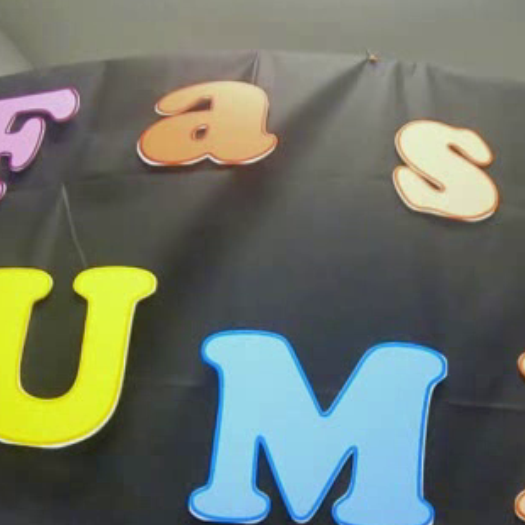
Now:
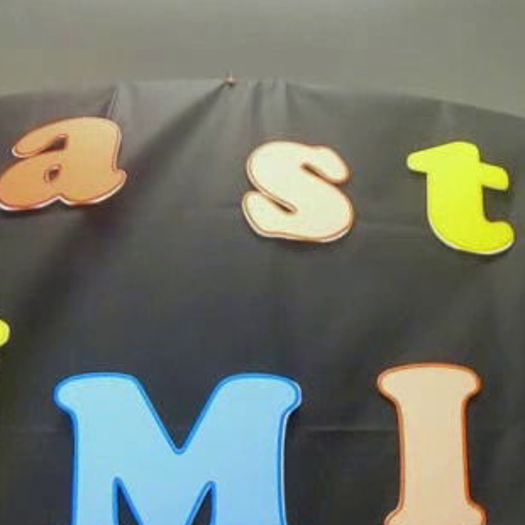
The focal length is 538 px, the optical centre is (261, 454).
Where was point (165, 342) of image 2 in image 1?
[314, 306]
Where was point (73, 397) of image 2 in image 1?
[220, 352]
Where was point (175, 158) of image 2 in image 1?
[322, 128]
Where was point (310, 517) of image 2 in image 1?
[446, 490]
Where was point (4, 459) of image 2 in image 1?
[142, 411]
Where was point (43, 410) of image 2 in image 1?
[187, 364]
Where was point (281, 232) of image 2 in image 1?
[431, 208]
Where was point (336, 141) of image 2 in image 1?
[479, 125]
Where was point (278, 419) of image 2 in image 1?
[424, 389]
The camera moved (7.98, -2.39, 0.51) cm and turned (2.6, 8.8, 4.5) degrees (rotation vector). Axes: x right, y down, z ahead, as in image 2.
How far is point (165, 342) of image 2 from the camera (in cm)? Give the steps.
Match in image 1: (314, 306)
Lens distortion: too large to triangulate
Depth ≈ 69.2 cm
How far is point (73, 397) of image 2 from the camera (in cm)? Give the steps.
Match in image 1: (220, 352)
Lens distortion: too large to triangulate
Depth ≈ 67.5 cm
